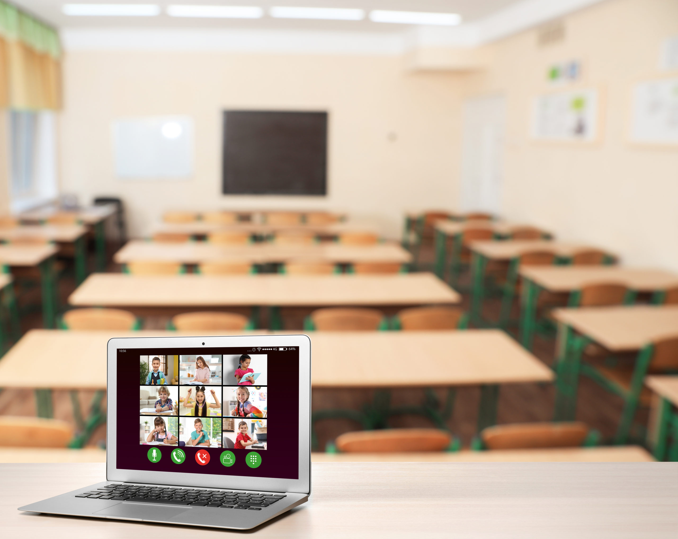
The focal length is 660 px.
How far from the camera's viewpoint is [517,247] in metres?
6.18

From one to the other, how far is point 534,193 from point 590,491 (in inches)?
296

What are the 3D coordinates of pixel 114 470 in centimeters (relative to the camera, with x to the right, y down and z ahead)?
(-34, 30, 100)

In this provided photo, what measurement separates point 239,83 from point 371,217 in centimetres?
298

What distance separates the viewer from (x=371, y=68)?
1048 cm

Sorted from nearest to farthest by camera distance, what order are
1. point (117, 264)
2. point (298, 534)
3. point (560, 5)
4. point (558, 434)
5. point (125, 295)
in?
point (298, 534) < point (558, 434) < point (125, 295) < point (560, 5) < point (117, 264)

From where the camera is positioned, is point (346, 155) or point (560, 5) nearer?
point (560, 5)

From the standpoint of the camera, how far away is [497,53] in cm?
927

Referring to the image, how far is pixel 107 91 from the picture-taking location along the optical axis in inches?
400

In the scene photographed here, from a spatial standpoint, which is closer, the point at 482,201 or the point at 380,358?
the point at 380,358

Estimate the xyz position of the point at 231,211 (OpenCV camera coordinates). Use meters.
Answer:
(-1.70, -0.92, 10.44)

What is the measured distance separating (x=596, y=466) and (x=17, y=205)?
917cm

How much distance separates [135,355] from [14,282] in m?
5.39

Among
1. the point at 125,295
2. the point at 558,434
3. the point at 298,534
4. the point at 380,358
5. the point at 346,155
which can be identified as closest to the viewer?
the point at 298,534

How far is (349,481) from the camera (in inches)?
39.4

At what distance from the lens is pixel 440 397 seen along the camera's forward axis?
4430 millimetres

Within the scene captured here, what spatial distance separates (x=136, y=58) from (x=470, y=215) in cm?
559

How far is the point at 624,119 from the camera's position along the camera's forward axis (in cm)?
604

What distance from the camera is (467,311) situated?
6797 millimetres

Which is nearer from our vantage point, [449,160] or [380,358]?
[380,358]

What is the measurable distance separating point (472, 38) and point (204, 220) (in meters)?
4.60

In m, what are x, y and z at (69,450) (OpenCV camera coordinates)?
(-0.95, 0.63, 2.31)

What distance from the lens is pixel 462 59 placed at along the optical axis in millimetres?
9461
